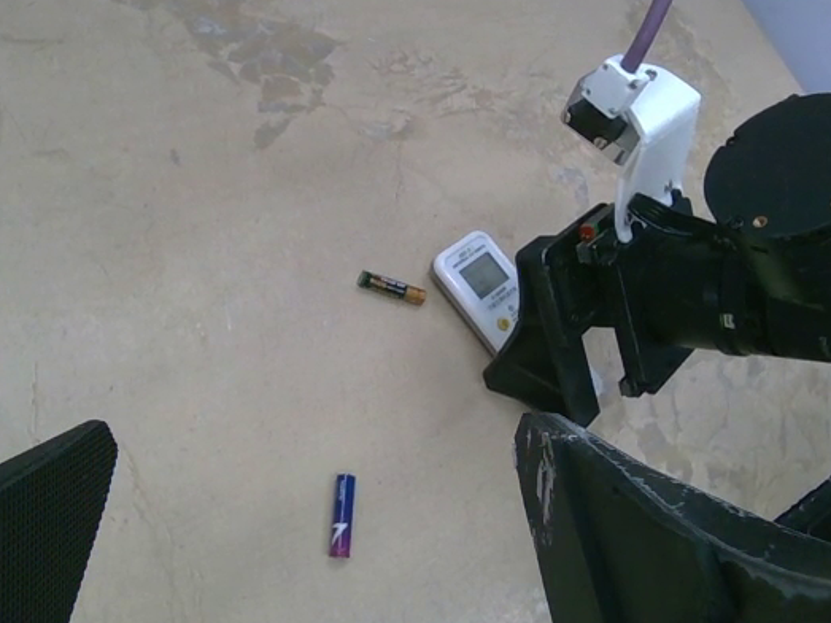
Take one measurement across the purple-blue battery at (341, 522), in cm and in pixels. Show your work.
Real span ≈ 4.2 cm
Edge pixels: (339, 557), (345, 475)
Span in pixels = sqrt((345 - 339)^2 + (557 - 475)^2) = 82 px
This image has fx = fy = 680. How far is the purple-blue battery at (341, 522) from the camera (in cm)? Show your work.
Distance = focal length * real span / span in pixels = 680 * 4.2 / 82 = 34.8 cm
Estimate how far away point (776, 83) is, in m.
0.67
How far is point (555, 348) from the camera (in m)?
0.33
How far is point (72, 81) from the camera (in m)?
0.41
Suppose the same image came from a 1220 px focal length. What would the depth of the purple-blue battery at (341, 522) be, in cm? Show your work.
Distance = focal length * real span / span in pixels = 1220 * 4.2 / 82 = 62.5 cm
